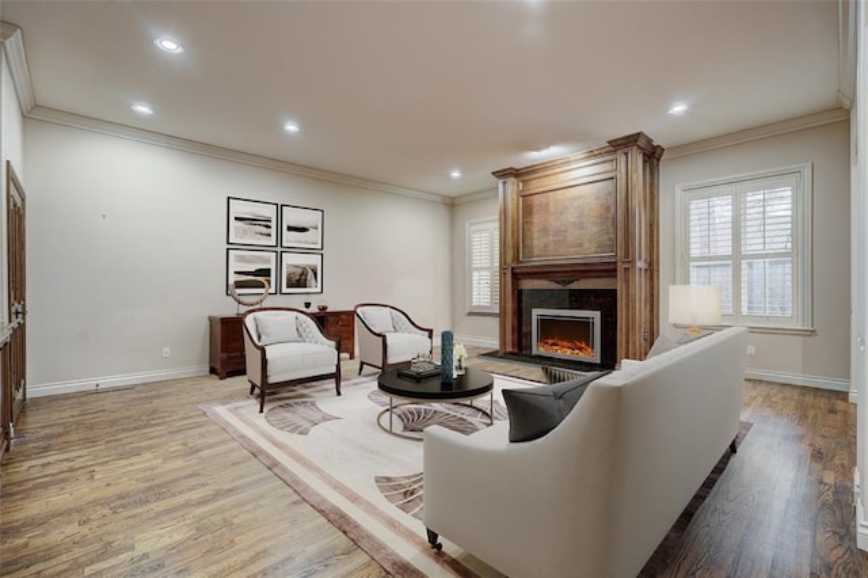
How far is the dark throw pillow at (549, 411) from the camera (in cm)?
142.7
